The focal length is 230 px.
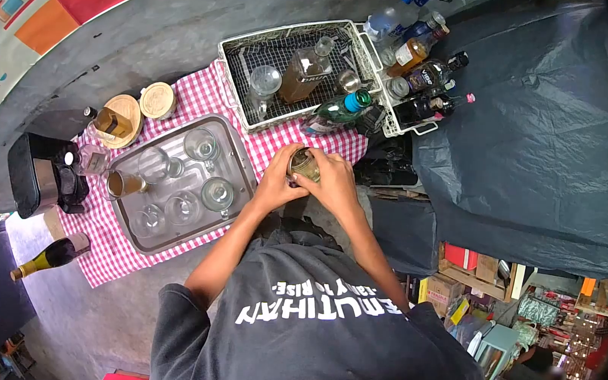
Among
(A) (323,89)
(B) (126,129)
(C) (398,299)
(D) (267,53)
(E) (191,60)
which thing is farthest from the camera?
(A) (323,89)

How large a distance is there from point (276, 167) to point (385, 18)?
52.4 cm

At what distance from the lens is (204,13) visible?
0.357 m

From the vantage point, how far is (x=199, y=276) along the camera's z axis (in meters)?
0.379

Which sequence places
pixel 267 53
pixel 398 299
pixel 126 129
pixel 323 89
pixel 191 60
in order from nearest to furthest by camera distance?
pixel 398 299 → pixel 126 129 → pixel 191 60 → pixel 267 53 → pixel 323 89

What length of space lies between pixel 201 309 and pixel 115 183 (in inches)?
13.45

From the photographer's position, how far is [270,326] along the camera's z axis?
0.717ft

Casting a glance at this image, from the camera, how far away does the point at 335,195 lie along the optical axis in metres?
0.386

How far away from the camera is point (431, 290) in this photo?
3.449ft

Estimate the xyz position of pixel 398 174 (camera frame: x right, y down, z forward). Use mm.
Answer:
(443, -68, 1025)

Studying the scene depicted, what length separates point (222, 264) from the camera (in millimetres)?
398

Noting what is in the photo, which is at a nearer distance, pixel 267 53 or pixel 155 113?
pixel 155 113

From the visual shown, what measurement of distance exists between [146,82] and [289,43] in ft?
1.420

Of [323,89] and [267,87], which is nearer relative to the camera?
[267,87]

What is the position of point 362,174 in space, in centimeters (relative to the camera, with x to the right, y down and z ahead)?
(31.5, -8.1, 122.8)

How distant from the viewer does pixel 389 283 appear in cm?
38.3

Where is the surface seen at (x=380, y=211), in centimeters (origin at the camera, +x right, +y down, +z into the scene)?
(49.1, 13.9, 145.0)

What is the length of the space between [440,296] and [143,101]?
150.0 cm

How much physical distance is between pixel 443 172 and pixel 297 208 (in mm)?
823

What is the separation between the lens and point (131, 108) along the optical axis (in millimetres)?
484

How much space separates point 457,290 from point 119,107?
1.482 metres

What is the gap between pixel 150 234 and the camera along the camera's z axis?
54.0 cm

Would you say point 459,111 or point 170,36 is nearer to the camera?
point 170,36
